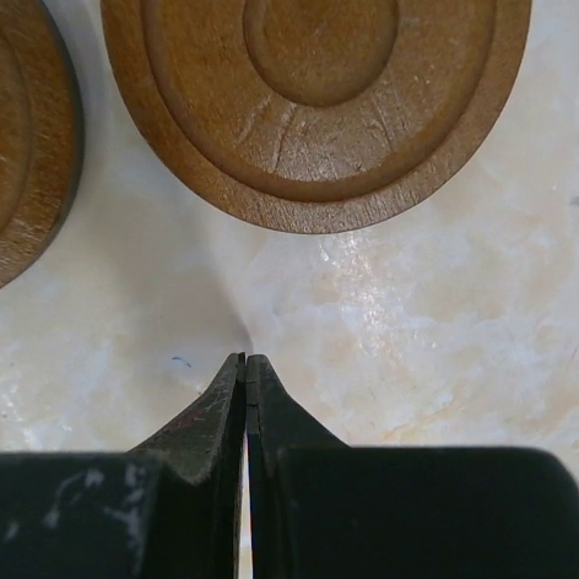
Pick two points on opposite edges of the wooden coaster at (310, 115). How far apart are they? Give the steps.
Real size ~ 9.9 cm
Opposite edges: (133, 116), (497, 116)
Size in the image = 497 - 133 = 364 px
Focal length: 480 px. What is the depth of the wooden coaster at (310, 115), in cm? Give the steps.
Distance from the camera = focal length * real size / size in the image = 480 * 9.9 / 364 = 13.1 cm
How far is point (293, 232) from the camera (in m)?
0.136
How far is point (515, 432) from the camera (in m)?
0.180
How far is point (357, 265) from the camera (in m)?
0.152
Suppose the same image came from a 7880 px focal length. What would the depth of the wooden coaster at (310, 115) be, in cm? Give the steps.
Distance from the camera = focal length * real size / size in the image = 7880 * 9.9 / 364 = 214.3 cm
